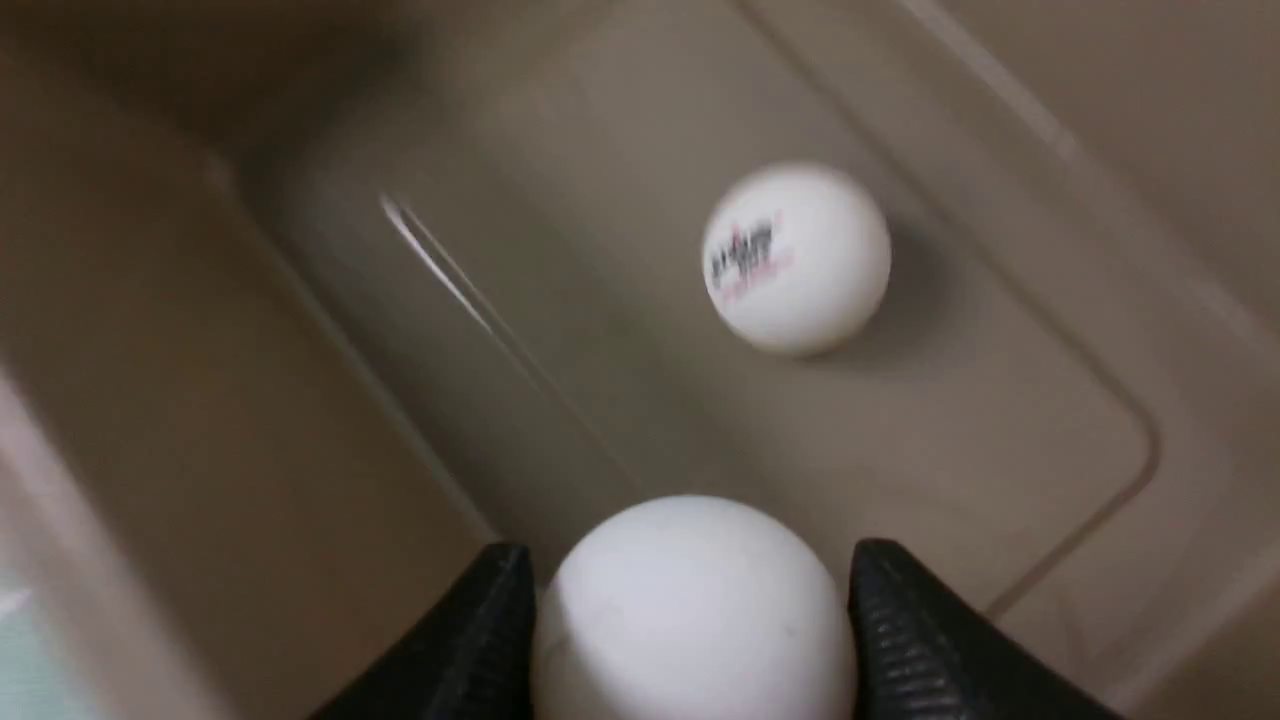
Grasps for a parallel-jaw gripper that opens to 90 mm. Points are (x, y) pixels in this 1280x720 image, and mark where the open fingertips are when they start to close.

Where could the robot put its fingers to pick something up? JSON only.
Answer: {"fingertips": [[659, 246], [919, 311]]}

